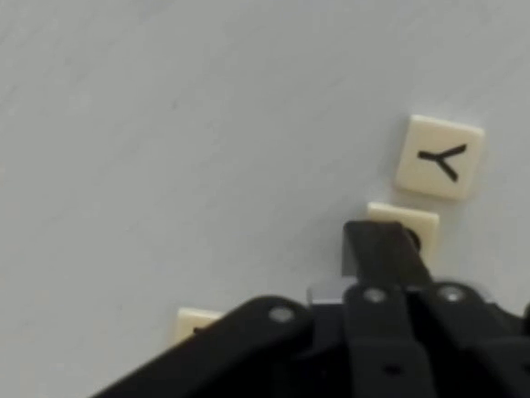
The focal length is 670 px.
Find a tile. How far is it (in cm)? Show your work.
Pixel: (442, 145)
Endpoints: (403, 149), (476, 167)
Size in pixels = √((476 − 403)² + (167 − 149)²) = 75 px
Actual size ≈ 1.9 cm
Depth = focal length × actual size ÷ size in pixels = 670 × 1.9 ÷ 75 = 17.0 cm
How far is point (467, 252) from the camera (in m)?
0.174
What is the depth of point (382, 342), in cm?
10.5
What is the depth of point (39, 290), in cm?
18.3
